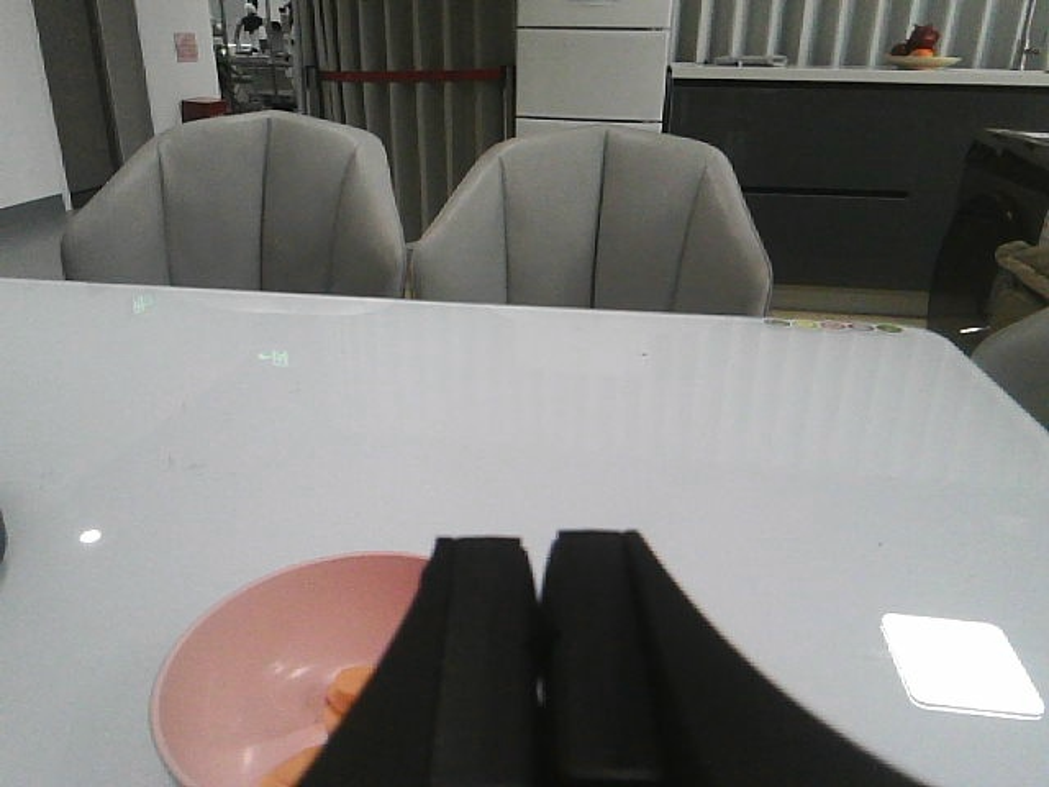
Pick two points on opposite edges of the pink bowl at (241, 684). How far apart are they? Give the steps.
Real span ~ 6.4 cm
Edge pixels: (247, 587), (323, 704)
Apparent span = sqrt((323 - 247)**2 + (704 - 587)**2) = 140 px
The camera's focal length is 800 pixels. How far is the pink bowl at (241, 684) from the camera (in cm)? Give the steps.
Distance = focal length * real span / apparent span = 800 * 6.4 / 140 = 36.6 cm
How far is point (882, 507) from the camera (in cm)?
52.9
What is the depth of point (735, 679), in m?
0.08
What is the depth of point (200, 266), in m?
1.17
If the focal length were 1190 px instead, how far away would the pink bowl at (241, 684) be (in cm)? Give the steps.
Distance = focal length * real span / apparent span = 1190 * 6.4 / 140 = 54.4 cm
